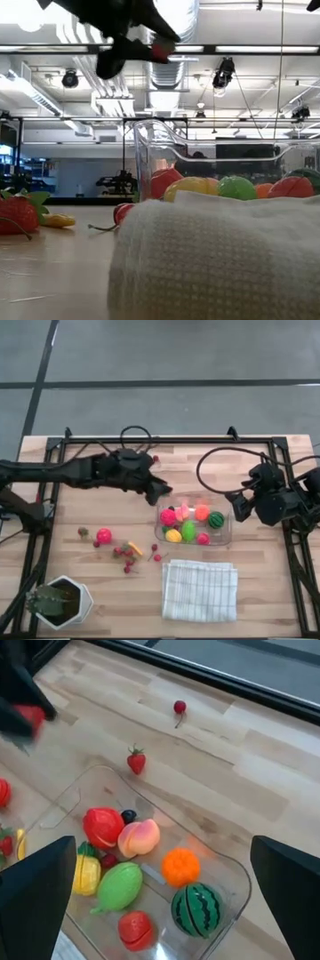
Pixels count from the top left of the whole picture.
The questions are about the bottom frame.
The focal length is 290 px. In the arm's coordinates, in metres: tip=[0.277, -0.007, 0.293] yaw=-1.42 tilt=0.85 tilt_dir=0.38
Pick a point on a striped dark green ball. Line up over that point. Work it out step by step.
Striped dark green ball: at (196, 908)
Spot straight below the gripper: (211, 911)
Gap right in the image: about -0.016 m
Gap up in the image: about 0.003 m
Image right, in the arm's axes = (cos(yaw), sin(yaw)) = (cos(-1.42), sin(-1.42)) = (0.150, -0.989)
Image up, in the arm's axes = (-sin(yaw), cos(yaw)) = (0.989, 0.150)
Move = gap right * image right + gap up * image up = -0.016 * (0.150, -0.989) + 0.003 * (0.989, 0.150) = (0.001, 0.016) m
Goal = tip + move = (0.277, -0.007) + (0.001, 0.016) = (0.278, 0.009) m
Distance to move = sqrt(0.001^2 + 0.016^2) = 0.016 m
Lined up to begin with (within 0.02 m)? 0.016 < 0.02, so yes
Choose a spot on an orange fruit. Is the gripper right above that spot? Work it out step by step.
Orange fruit: at (179, 866)
Spot straight below the gripper: (211, 911)
Gap right in the image: about -0.036 m
Gap up in the image: about 0.058 m
Image right, in the arm's axes = (cos(yaw), sin(yaw)) = (cos(-1.42), sin(-1.42)) = (0.150, -0.989)
Image up, in the arm's axes = (-sin(yaw), cos(yaw)) = (0.989, 0.150)
Move = gap right * image right + gap up * image up = -0.036 * (0.150, -0.989) + 0.058 * (0.989, 0.150) = (0.052, 0.044) m
Goal = tip + move = (0.277, -0.007) + (0.052, 0.044) = (0.329, 0.037) m
Distance to move = sqrt(0.052^2 + 0.044^2) = 0.068 m
Lined up (within 0.02 m)? 0.068 >= 0.02, so no
